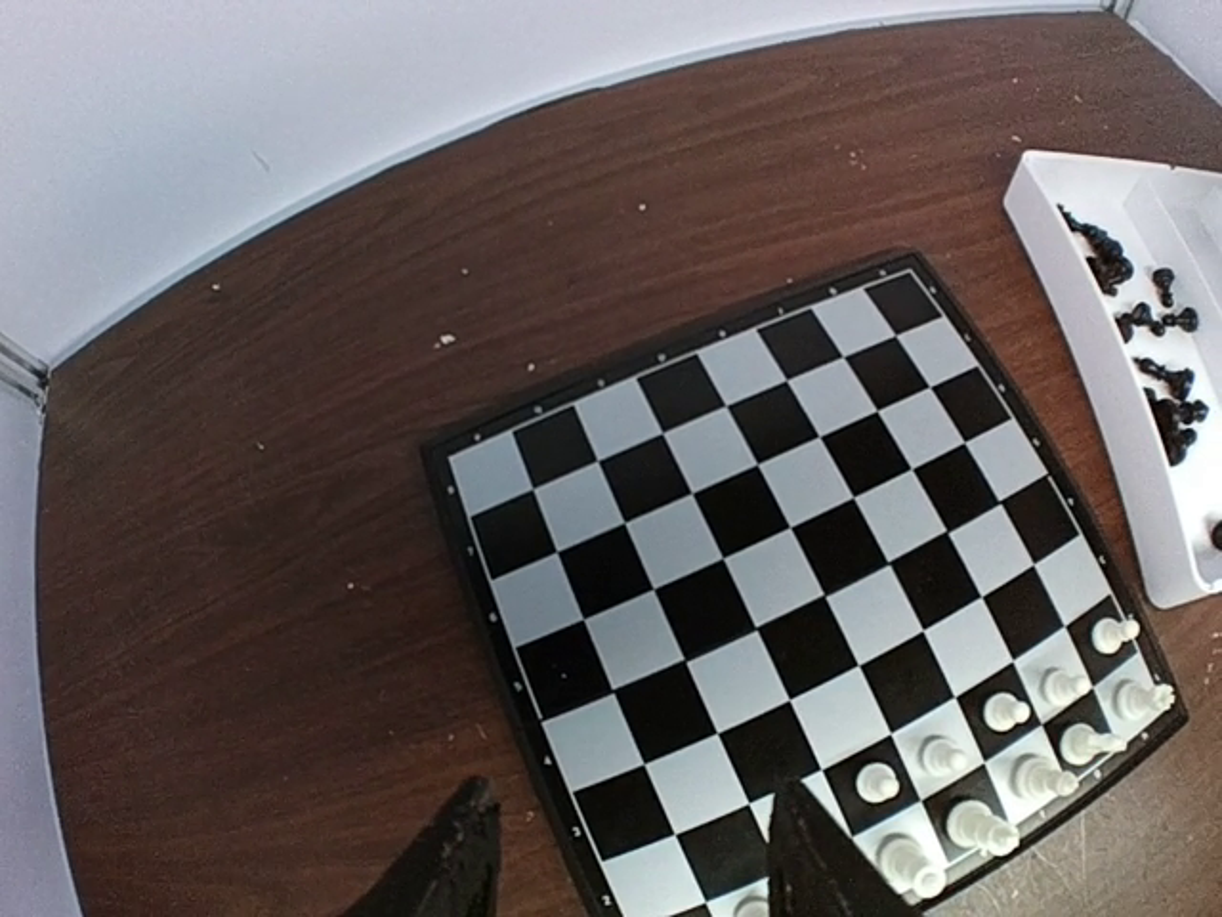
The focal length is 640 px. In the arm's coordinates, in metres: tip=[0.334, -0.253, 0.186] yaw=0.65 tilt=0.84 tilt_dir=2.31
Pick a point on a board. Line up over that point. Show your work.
Board: at (760, 549)
Going straight down, the gripper lands at: (674, 768)
Offset right in the picture ≈ 0.038 m
Offset up in the picture ≈ 0.089 m
Picture right, in the arm's axes = (cos(yaw), sin(yaw)) = (cos(0.65), sin(0.65)) = (0.796, 0.605)
Picture up, in the arm's axes = (-sin(yaw), cos(yaw)) = (-0.605, 0.796)
Move = offset right × picture right + offset up × picture up = 0.038 × (0.796, 0.605) + 0.089 × (-0.605, 0.796) = (-0.024, 0.094) m
New position = tip + move = (0.334, -0.253) + (-0.024, 0.094) = (0.310, -0.159) m
Length of the move = √((-0.024)² + 0.094²) = 0.097 m
Lined up before moving (within 0.02 m)? 0.097 ≥ 0.02, so no
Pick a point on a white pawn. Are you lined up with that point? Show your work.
White pawn: at (1083, 744)
Going straight down, the gripper lands at: (674, 768)
Offset right in the picture ≈ 0.176 m
Offset up in the picture ≈ -0.007 m (measured parallel to the ground, though from here the point appears above the landing spot)
Picture right, in the arm's axes = (cos(yaw), sin(yaw)) = (cos(0.65), sin(0.65)) = (0.796, 0.605)
Picture up, in the arm's axes = (-sin(yaw), cos(yaw)) = (-0.605, 0.796)
Move = offset right × picture right + offset up × picture up = 0.176 × (0.796, 0.605) + (-0.007) × (-0.605, 0.796) = (0.144, 0.101) m
New position = tip + move = (0.334, -0.253) + (0.144, 0.101) = (0.478, -0.152) m
Length of the move = √(0.144² + 0.101²) = 0.176 m
Lined up (within 0.02 m)? 0.176 ≥ 0.02, so no
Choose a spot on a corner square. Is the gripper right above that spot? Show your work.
Corner square: at (554, 444)
Going straight down, the gripper lands at: (674, 768)
Offset right in the picture ≈ -0.052 m
Offset up in the picture ≈ 0.141 m
Picture right, in the arm's axes = (cos(yaw), sin(yaw)) = (cos(0.65), sin(0.65)) = (0.796, 0.605)
Picture up, in the arm's axes = (-sin(yaw), cos(yaw)) = (-0.605, 0.796)
Move = offset right × picture right + offset up × picture up = -0.052 × (0.796, 0.605) + 0.141 × (-0.605, 0.796) = (-0.127, 0.081) m
New position = tip + move = (0.334, -0.253) + (-0.127, 0.081) = (0.207, -0.172) m
Length of the move = √((-0.127)² + 0.081²) = 0.151 m
Lined up (within 0.02 m)? 0.151 ≥ 0.02, so no
